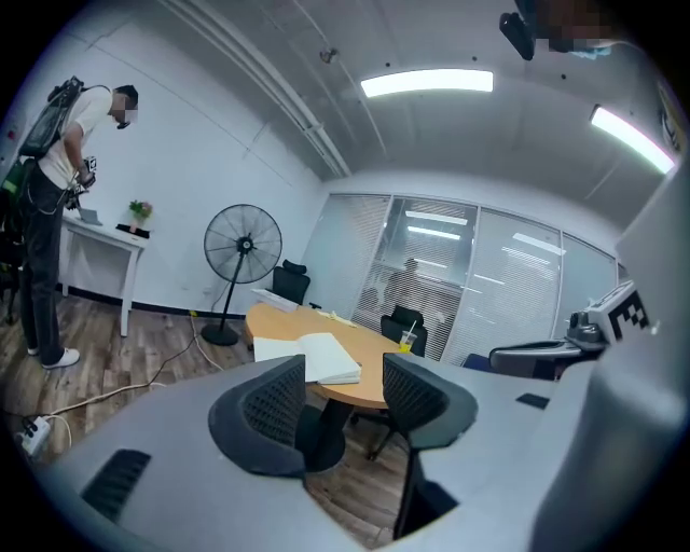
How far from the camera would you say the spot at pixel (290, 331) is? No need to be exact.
62 centimeters

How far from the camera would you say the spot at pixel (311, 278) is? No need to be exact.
227 centimeters

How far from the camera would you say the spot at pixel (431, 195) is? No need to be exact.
175 centimeters

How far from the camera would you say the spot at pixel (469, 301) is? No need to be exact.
138 centimeters

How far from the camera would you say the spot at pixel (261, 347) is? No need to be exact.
41 centimeters

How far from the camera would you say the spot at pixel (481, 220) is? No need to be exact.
145 centimeters

